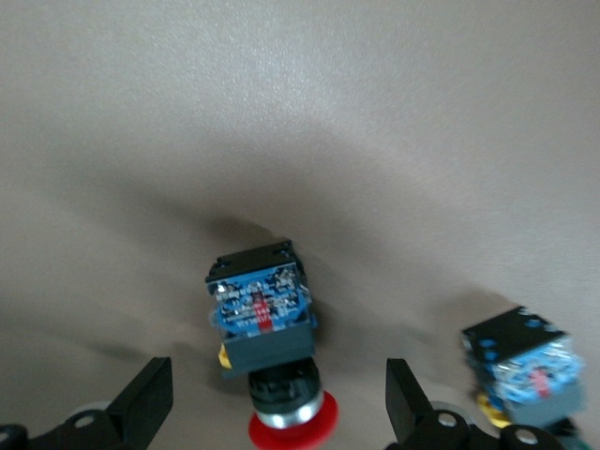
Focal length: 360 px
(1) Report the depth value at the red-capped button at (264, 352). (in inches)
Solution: 6.0
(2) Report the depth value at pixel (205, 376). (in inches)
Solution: 6.8
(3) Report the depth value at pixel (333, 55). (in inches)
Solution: 5.5
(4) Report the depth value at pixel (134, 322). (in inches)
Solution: 6.4
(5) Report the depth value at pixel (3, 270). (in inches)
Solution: 5.9
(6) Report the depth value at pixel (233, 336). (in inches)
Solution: 5.9
